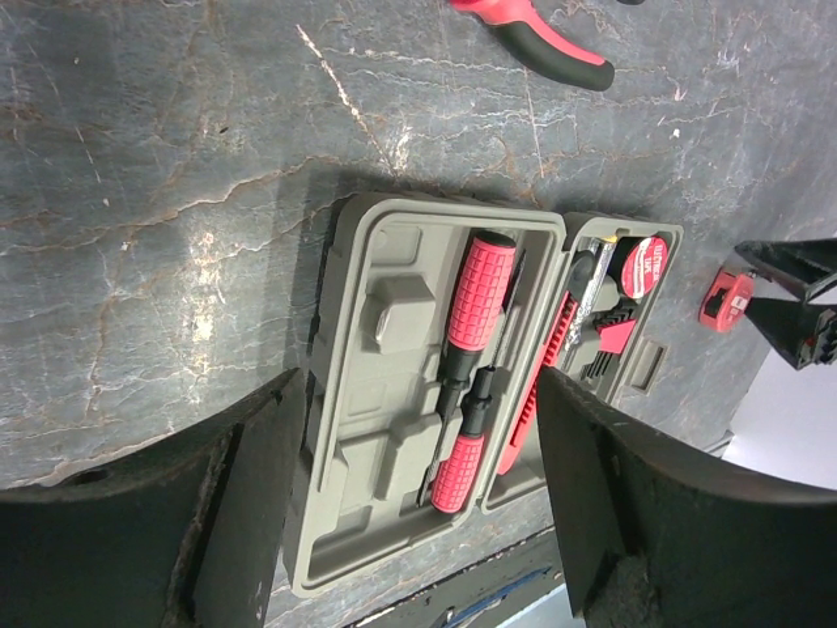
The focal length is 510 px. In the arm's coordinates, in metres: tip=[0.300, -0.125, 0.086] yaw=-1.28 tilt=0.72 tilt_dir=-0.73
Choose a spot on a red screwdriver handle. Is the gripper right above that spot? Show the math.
Red screwdriver handle: pixel (451, 487)
Spot straight below the gripper: (302, 287)
Error right in the picture ≈ 0.067 m
Error up in the picture ≈ -0.140 m
Picture right, in the arm's axes = (cos(yaw), sin(yaw)) = (cos(-1.28), sin(-1.28)) = (0.287, -0.958)
Picture up, in the arm's axes = (-sin(yaw), cos(yaw)) = (0.958, 0.287)
Move = error right × picture right + error up × picture up = 0.067 × (0.287, -0.958) + (-0.140) × (0.958, 0.287) = (-0.115, -0.104) m
Target = tip + move = (0.300, -0.125) + (-0.115, -0.104) = (0.185, -0.229) m
Length of the move = √((-0.115)² + (-0.104)²) = 0.155 m
Lined up (within 0.02 m)? 0.155 ≥ 0.02, so no
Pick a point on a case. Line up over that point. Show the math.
Case: pixel (396, 251)
Spot straight below the gripper: (302, 287)
Error right in the picture ≈ 0.042 m
Error up in the picture ≈ 0.006 m
Picture right, in the arm's axes = (cos(yaw), sin(yaw)) = (cos(-1.28), sin(-1.28)) = (0.287, -0.958)
Picture up, in the arm's axes = (-sin(yaw), cos(yaw)) = (0.958, 0.287)
Move = error right × picture right + error up × picture up = 0.042 × (0.287, -0.958) + 0.006 × (0.958, 0.287) = (0.018, -0.039) m
Target = tip + move = (0.300, -0.125) + (0.018, -0.039) = (0.318, -0.164) m
Length of the move = √(0.018² + (-0.039)²) = 0.043 m
Lined up before the move (within 0.02 m)? 0.043 ≥ 0.02, so no
